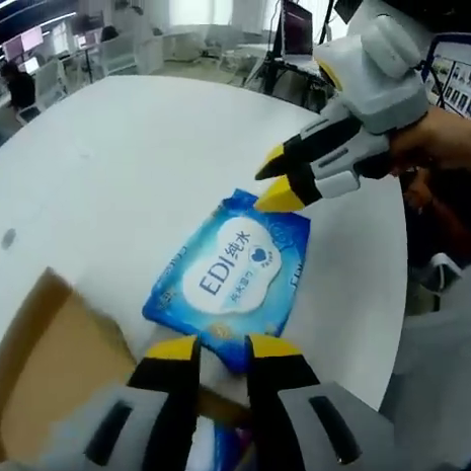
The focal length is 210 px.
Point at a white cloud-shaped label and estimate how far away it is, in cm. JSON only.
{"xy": [226, 281], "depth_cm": 19.0}
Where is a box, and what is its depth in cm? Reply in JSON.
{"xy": [57, 341], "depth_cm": 15.5}
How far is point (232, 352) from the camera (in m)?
0.149
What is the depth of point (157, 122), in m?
0.394
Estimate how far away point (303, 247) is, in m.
0.217
